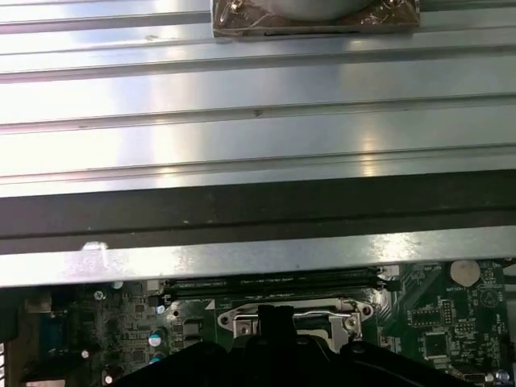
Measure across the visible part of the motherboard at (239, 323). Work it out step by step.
Actual span ≈ 30.5 cm
Endpoints: (38, 324), (507, 322)
Span in the image = √((507 − 38)² + (324 − 322)²) = 469 px
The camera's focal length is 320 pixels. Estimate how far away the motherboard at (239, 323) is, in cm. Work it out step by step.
Distance from the camera = focal length × actual span / span in the image = 320 × 30.5 / 469 = 20.8 cm
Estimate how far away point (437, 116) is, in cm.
24.9
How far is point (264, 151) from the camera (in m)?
0.247
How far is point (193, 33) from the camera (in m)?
0.249
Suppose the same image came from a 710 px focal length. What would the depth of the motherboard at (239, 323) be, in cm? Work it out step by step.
Distance from the camera = focal length × actual span / span in the image = 710 × 30.5 / 469 = 46.2 cm
